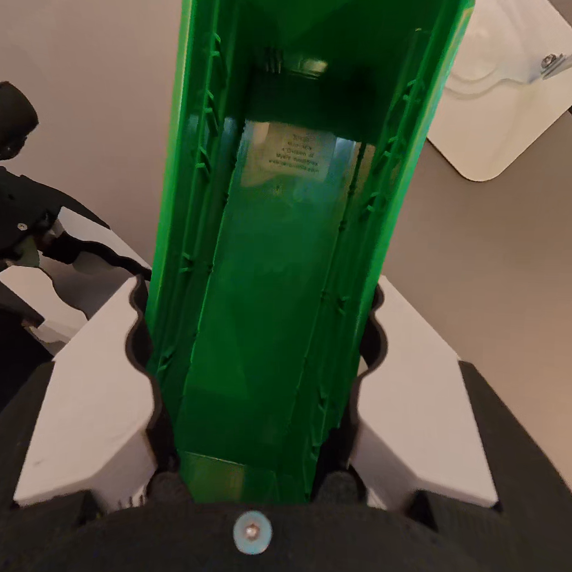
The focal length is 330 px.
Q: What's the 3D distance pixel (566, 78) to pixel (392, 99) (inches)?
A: 12.4 inches
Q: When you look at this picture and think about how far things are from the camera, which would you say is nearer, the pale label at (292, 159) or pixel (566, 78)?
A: the pale label at (292, 159)
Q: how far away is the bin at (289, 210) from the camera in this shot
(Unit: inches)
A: 8.4 inches
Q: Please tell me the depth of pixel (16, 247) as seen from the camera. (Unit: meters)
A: 0.214 meters
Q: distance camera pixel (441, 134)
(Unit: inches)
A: 14.5 inches
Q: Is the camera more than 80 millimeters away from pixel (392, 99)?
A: yes
